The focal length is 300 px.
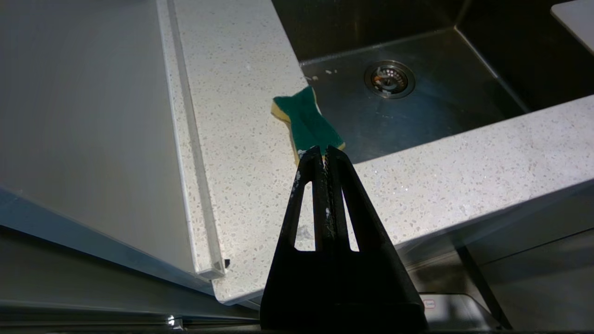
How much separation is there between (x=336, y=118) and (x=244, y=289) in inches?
16.99

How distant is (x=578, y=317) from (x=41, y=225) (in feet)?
3.296

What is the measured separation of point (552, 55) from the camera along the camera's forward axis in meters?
0.560

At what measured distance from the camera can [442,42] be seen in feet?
2.425

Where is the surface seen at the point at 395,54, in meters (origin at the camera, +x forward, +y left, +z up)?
(0.718, -0.235, 0.280)

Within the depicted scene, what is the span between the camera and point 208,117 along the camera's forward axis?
15.13 inches

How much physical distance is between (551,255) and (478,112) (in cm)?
41.4

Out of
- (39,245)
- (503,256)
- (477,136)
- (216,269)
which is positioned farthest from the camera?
(503,256)

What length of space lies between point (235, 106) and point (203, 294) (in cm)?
22.8

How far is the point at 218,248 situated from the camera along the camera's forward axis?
0.289 meters

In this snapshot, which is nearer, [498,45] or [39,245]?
[39,245]

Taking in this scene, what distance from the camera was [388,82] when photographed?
674 mm

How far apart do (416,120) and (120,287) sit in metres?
0.589

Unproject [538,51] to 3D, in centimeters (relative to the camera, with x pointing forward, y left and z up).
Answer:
(58.6, -47.4, 23.8)

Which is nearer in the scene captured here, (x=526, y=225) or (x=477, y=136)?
(x=477, y=136)

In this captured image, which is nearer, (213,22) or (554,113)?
(554,113)

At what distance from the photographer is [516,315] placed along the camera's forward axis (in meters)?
0.877

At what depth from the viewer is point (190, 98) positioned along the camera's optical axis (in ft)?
1.310

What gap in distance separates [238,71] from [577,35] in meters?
0.488

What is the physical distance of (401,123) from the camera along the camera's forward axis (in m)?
0.619

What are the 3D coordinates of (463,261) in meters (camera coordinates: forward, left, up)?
(1.058, -0.588, -0.315)

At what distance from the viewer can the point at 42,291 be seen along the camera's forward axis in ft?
0.474

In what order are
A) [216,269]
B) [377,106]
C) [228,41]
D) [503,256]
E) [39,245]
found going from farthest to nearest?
1. [503,256]
2. [377,106]
3. [228,41]
4. [216,269]
5. [39,245]
